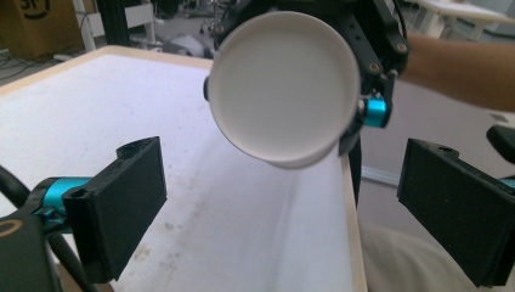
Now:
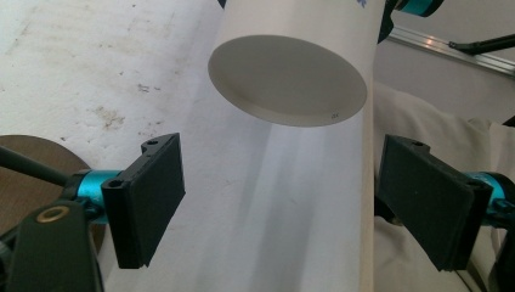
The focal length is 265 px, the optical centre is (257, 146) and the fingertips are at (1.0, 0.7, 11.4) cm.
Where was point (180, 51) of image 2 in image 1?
[200, 198]
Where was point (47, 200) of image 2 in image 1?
out of view
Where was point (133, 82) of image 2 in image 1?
[161, 221]
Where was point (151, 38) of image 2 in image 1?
[179, 188]
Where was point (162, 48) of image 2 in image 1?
[186, 195]
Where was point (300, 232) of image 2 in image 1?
out of view
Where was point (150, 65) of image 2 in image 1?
[176, 208]
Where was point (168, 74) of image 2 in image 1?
[189, 215]
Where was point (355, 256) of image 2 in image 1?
out of view
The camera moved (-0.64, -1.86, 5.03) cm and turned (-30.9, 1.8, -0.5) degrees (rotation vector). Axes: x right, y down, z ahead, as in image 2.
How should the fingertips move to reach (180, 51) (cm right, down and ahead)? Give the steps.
In image 1: (200, 198)
Lens distortion: small
Without the rotation = (200, 198) rotated by (30.9, -1.8, 0.5) degrees = (189, 50)
Shift in x = 189 − 180 = 9 px, too small to triangulate
Depth ≈ 20.4 cm
Right of the camera = (x − centre x) × depth ÷ focal length = (180 − 257) × 20.4 ÷ 265 = -5.9 cm
Down from the camera = (y − centre y) × depth ÷ focal length = (51 − 146) × 20.4 ÷ 265 = -7.3 cm
From the fingertips = (right, down, depth) − fingertips = (-5.9, -7.3, 20.4) − (1.0, 0.7, 11.4) = (-6.9, -8.0, 9.0) cm
If I closed now, would that point be between the fingertips? no
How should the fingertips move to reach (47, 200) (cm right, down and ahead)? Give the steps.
In image 1: out of view, so can't triangulate
Depth ≈ 14.1 cm
Right of the camera = (x − centre x) × depth ÷ focal length = (47 − 257) × 14.1 ÷ 265 = -11.2 cm
Down from the camera = (y − centre y) × depth ÷ focal length = (200 − 146) × 14.1 ÷ 265 = 2.9 cm
From the fingertips = (right, down, depth) − fingertips = (-11.2, 2.9, 14.1) − (1.0, 0.7, 11.4) = (-12.2, 2.2, 2.7) cm
If I closed now, would that point be between the fingertips? no
